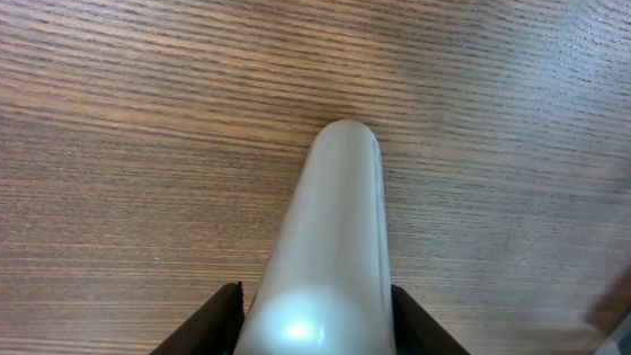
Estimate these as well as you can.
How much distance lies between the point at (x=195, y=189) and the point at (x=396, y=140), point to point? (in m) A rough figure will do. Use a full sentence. The point at (x=396, y=140) lies at a distance from the point at (x=195, y=189) of about 0.08 m.
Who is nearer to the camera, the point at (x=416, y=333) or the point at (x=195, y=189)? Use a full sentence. Of the two, the point at (x=416, y=333) and the point at (x=195, y=189), the one nearest the camera is the point at (x=416, y=333).
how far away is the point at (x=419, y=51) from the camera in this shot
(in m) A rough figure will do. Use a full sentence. The point at (x=419, y=51) has a depth from the camera of 0.13 m.
